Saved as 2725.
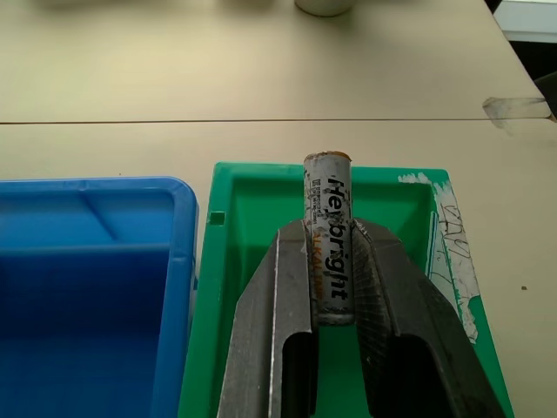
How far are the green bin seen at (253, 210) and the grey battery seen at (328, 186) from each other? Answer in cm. 9.2
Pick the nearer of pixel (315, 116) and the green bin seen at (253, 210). green bin seen at (253, 210)
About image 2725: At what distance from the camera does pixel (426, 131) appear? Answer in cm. 30.3
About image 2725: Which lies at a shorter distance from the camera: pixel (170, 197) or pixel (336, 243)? pixel (336, 243)
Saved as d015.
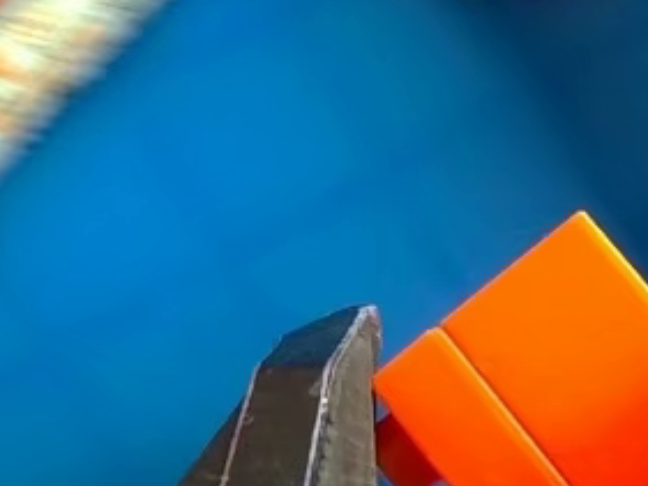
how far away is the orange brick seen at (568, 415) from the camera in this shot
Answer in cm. 8.9
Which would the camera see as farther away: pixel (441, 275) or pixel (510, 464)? pixel (441, 275)
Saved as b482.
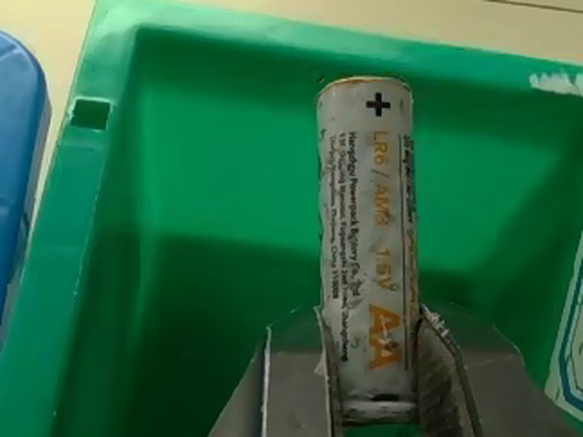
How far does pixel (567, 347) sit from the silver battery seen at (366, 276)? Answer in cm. 8.0
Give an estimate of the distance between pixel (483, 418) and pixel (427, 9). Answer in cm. 24.2
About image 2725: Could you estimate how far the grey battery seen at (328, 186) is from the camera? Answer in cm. 9.6
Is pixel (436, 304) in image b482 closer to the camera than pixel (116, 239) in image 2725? yes
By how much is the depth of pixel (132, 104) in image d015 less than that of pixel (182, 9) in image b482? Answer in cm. 2.1
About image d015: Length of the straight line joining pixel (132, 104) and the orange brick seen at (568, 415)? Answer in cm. 7.9
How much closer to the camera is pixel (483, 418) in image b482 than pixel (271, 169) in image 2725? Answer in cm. 10.4
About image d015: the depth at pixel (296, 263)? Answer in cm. 13.3
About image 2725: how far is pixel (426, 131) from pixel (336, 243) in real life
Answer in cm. 25.8
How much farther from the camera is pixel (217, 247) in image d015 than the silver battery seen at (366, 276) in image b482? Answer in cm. 3.9
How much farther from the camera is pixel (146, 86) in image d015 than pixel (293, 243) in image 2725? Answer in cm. 5.7
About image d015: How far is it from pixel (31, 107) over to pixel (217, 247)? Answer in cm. 3.1
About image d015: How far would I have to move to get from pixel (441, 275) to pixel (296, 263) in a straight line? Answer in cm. 2.1
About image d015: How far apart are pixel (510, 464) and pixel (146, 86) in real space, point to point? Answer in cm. 7.8
